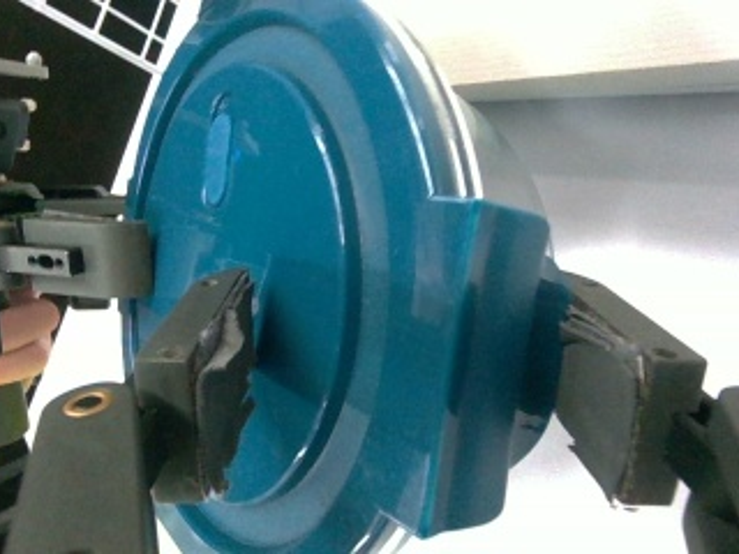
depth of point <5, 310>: 21 centimetres
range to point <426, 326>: 7 centimetres
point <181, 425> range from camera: 7 centimetres
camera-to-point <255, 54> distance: 12 centimetres
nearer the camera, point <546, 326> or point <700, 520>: Point <700, 520>
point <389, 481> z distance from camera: 8 centimetres
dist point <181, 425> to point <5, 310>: 20 centimetres
